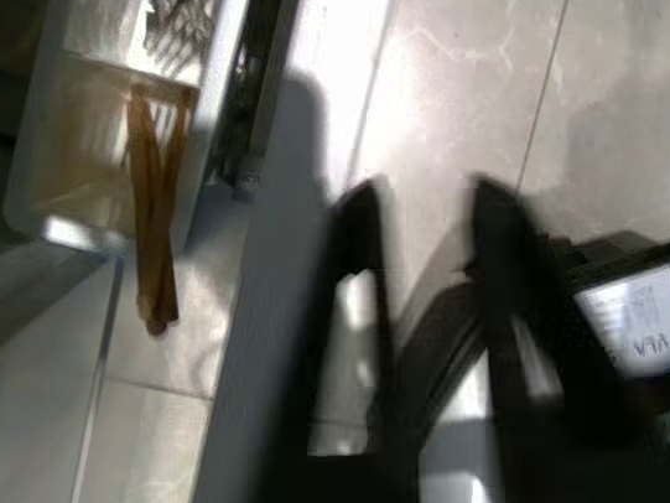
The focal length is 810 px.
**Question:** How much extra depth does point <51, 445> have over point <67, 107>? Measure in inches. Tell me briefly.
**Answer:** Approximately 2.5 inches.

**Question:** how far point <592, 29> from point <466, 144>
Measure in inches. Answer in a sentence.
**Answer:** That's roughly 8.1 inches.

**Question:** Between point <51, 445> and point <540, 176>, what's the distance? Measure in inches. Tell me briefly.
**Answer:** Looks like 27.8 inches.

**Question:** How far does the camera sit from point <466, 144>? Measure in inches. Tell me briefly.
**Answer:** Close to 38.3 inches.

